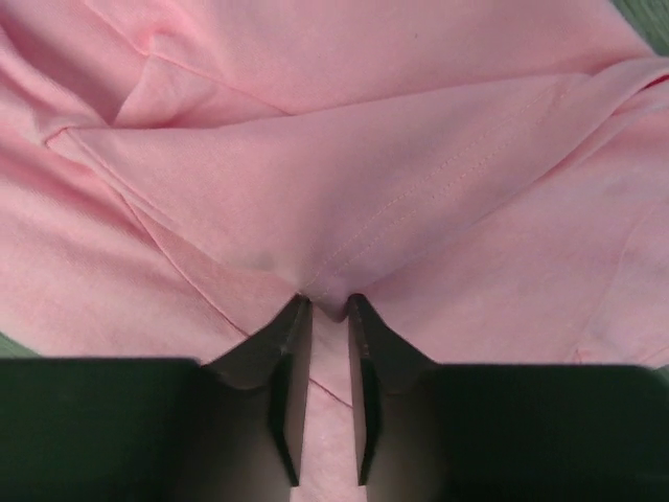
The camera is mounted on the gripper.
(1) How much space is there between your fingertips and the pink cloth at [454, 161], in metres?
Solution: approx 0.065 m
